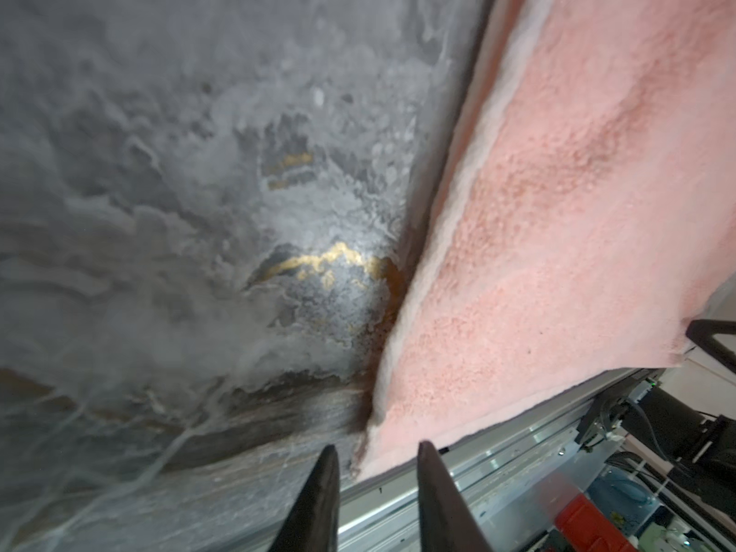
### Guess how far the point at column 390, row 419 is from the lens. Use mm. Leave out the unit.
117

### Quick one: depth of the point at column 171, row 313, in mm? Leave out the unit.
65

### What depth does the camera see the point at column 538, row 79 at, in mm? Leave out the unit.
69

### Distance between the point at column 404, row 68 and the point at column 577, row 70 please
Use mm. Leave out the unit.
40

